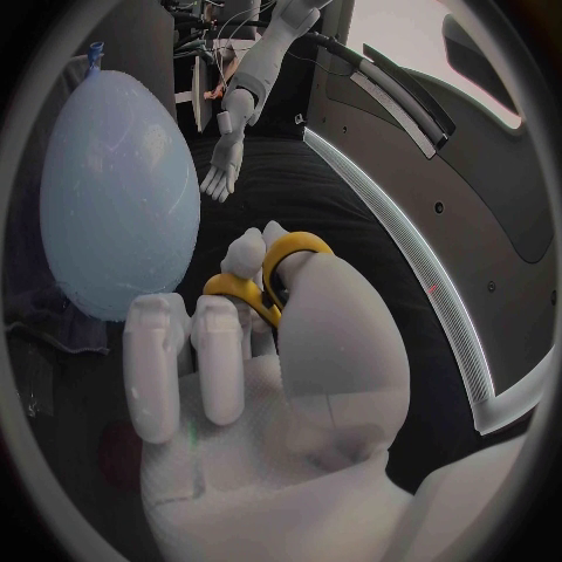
How far away from the viewer does pixel x=286, y=141 sit (metres)? Round it.
I'd estimate 2.1 m.
How much further from the lens than pixel x=338, y=249 is pixel x=319, y=143 (metres)? Round it.
Roughly 0.9 m.
Please tell me the depth of pixel x=208, y=267 as seen from the camera. Answer in metres. Round it.
It's about 0.8 m away.
